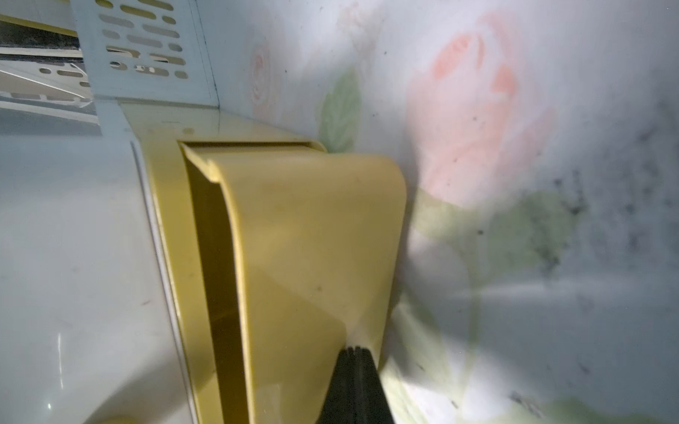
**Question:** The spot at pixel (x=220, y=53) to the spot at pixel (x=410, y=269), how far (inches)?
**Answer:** 9.5 in

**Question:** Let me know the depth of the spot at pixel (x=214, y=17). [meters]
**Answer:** 0.225 m from the camera.

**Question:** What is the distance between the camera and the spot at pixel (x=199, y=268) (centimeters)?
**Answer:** Looks like 9.7 cm.

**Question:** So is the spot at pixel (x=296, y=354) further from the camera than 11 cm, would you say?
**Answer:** No.

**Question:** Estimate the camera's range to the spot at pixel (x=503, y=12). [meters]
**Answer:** About 0.065 m.

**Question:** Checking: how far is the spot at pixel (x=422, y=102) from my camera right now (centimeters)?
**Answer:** Close to 8.6 cm.

